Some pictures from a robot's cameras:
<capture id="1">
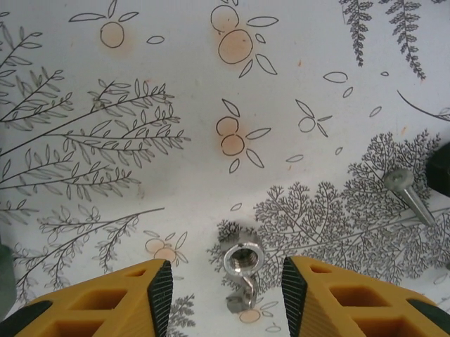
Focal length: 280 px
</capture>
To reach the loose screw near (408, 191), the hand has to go right.
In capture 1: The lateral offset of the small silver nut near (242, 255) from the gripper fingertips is 0.007m to the right.
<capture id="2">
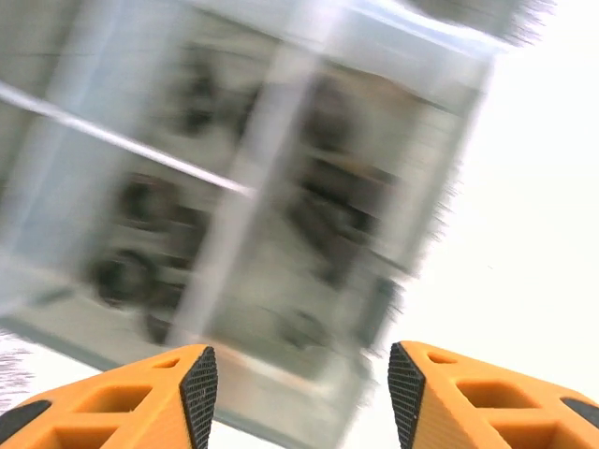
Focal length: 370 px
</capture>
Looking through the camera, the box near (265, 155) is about 0.172m away.
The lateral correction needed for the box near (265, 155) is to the left.
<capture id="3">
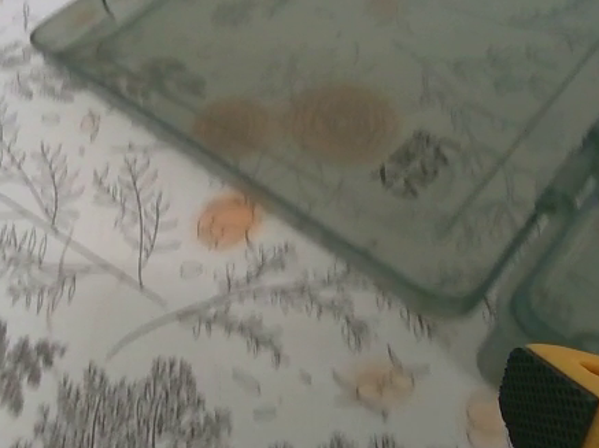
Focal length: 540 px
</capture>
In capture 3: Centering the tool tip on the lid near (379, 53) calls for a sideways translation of 0.054m to the right.
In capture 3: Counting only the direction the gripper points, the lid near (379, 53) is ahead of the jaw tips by 0.147m.
